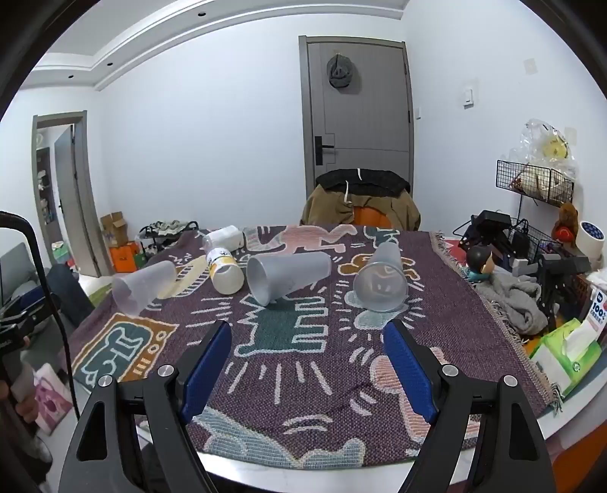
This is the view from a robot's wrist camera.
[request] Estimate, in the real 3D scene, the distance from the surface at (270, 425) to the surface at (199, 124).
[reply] 215.2 cm
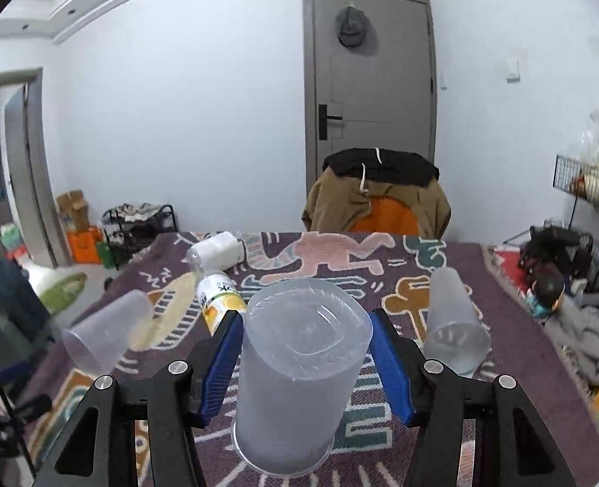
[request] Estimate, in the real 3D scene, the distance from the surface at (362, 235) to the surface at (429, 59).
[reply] 162.9 cm
